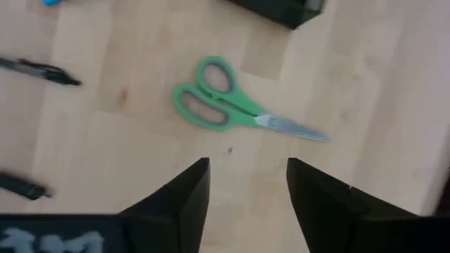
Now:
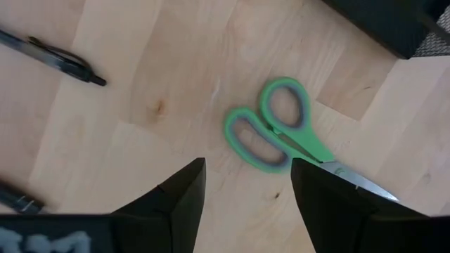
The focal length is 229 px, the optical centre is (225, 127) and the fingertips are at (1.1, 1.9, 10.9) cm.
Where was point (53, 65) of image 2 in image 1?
[39, 75]
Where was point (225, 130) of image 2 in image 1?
[177, 103]
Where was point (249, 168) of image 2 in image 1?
[203, 130]
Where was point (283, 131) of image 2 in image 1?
[219, 96]
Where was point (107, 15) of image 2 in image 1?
[73, 35]
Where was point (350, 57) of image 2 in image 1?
[258, 34]
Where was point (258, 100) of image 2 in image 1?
[195, 76]
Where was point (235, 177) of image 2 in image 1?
[192, 139]
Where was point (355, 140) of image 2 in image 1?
[278, 95]
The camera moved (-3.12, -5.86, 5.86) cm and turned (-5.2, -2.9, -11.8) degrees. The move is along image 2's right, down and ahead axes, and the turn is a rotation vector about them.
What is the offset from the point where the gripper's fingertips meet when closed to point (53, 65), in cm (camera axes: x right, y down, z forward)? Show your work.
In image 1: (39, 75)
Lens distortion: small
Corrected for the turn = (39, 75) rotated by (5.2, 2.9, 11.8) degrees = (68, 19)
Disparity in y = 19 - 65 = -46 px
Pixels from centre = 19 - 127 = -108 px
Depth = (focal length * move down - pixels from centre * move ahead) / disparity = (229 * (-5.86) - (-108) * 5.86) / (-46) = (-1341.94 - (-632.88)) / (-46) = -709.06 / (-46) = 15.4 cm
Right of the camera ~ -11.8 cm
Down from the camera ~ -4.3 cm
Offset = (right, down, depth) - fingertips = (-11.8, -4.3, 15.4) - (1.1, 1.9, 10.9) = (-12.9, -6.2, 4.5) cm
Between the fingers? no
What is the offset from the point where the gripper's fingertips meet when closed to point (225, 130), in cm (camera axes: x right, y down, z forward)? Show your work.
In image 1: (177, 103)
Lens distortion: small
Corrected for the turn = (177, 103) rotated by (5.2, 2.9, 11.8) degrees = (196, 74)
Disparity in y = 74 - 130 = -56 px
Pixels from centre = 74 - 127 = -53 px
Depth = (focal length * move down - pixels from centre * move ahead) / disparity = (229 * (-5.86) - (-53) * 5.86) / (-56) = (-1341.94 - (-310.58)) / (-56) = -1031.36 / (-56) = 18.4 cm
Right of the camera = (x - centre x) * depth / focal length = (225 - 225) * 18.4 / 229 = 0.0 cm
Down from the camera = (y - centre y) * depth / focal length = (130 - 127) * 18.4 / 229 = 0.2 cm
Offset = (right, down, depth) - fingertips = (0.0, 0.2, 18.4) - (1.1, 1.9, 10.9) = (-1.1, -1.7, 7.5) cm
Between the fingers? no
